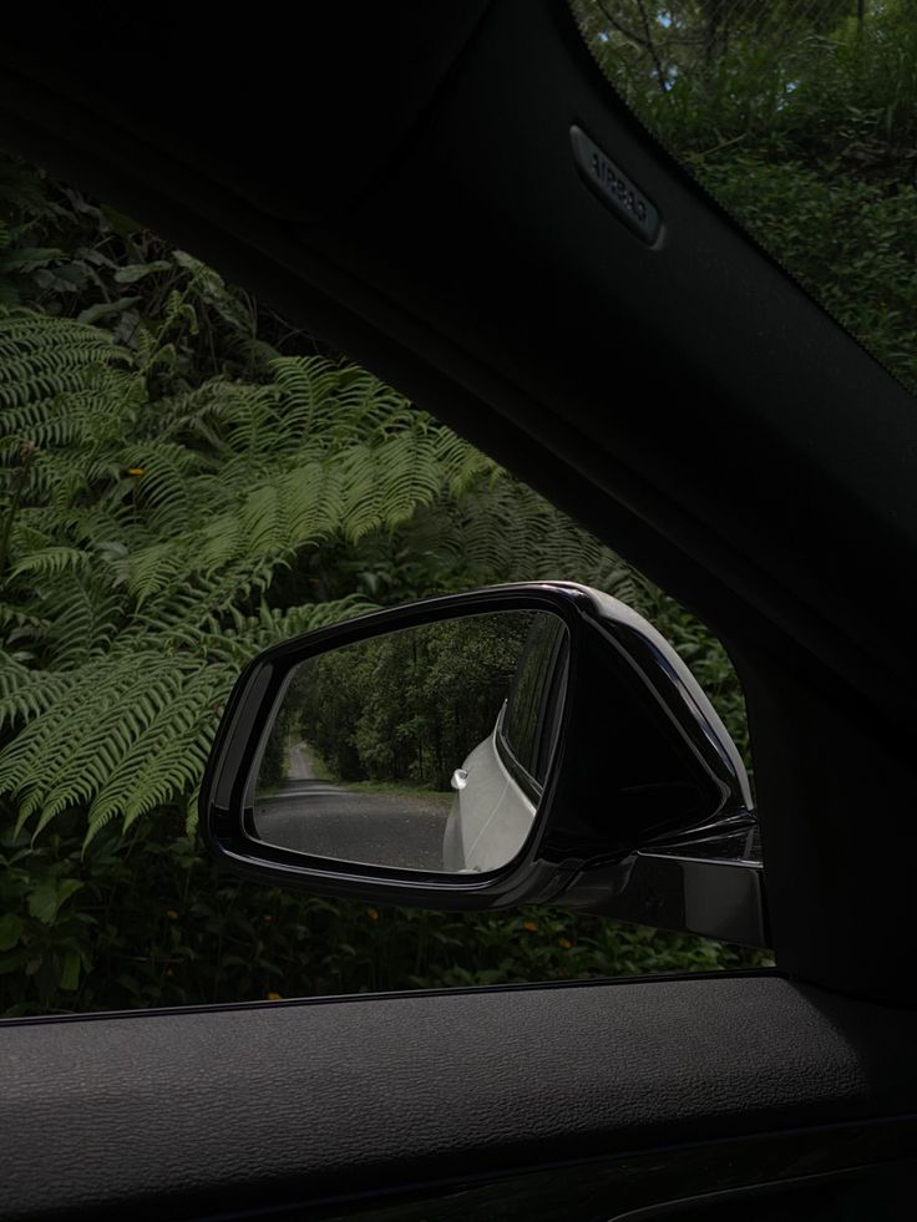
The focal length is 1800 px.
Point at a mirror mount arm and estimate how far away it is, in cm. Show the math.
Pixel: (684, 887)
Edge pixels: (567, 890), (764, 887)
Size in the image = √((764 − 567)² + (890 − 887)²) = 197 px
Physical size ≈ 9.1 cm
Depth = focal length × physical size / size in the image = 1800 × 9.1 / 197 = 83.1 cm
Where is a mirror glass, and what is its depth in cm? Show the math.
Pixel: (416, 745)
Edge pixels: (254, 825), (566, 673)
Size in the image = √((566 − 254)² + (825 − 673)²) = 347 px
Physical size ≈ 16.3 cm
Depth = focal length × physical size / size in the image = 1800 × 16.3 / 347 = 84.6 cm
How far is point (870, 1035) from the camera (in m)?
0.810
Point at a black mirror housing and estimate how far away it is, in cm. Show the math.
Pixel: (589, 796)
Edge pixels: (211, 756), (749, 791)
Size in the image = √((749 − 211)² + (791 − 756)²) = 539 px
Physical size ≈ 23.5 cm
Depth = focal length × physical size / size in the image = 1800 × 23.5 / 539 = 78.5 cm
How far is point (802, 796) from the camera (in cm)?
82.5
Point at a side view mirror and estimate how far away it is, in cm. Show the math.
Pixel: (490, 766)
Edge pixels: (221, 736), (749, 796)
Size in the image = √((749 − 221)² + (796 − 736)²) = 531 px
Physical size ≈ 24.6 cm
Depth = focal length × physical size / size in the image = 1800 × 24.6 / 531 = 83.4 cm
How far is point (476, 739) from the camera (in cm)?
82.7
